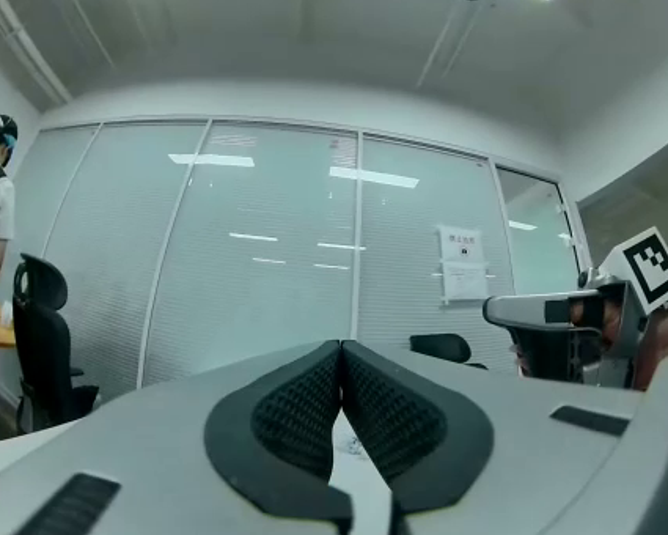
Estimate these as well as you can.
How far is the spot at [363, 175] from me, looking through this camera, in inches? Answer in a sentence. From the lens, the spot at [363, 175] is about 61 inches away.
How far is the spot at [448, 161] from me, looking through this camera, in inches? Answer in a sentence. From the lens, the spot at [448, 161] is about 66 inches away.
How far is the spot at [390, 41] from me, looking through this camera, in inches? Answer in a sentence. From the lens, the spot at [390, 41] is about 66 inches away.
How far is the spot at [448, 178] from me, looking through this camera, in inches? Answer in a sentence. From the lens, the spot at [448, 178] is about 64 inches away.
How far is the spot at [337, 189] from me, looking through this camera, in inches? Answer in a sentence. From the lens, the spot at [337, 189] is about 59 inches away.
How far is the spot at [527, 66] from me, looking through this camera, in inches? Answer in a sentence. From the lens, the spot at [527, 66] is about 61 inches away.
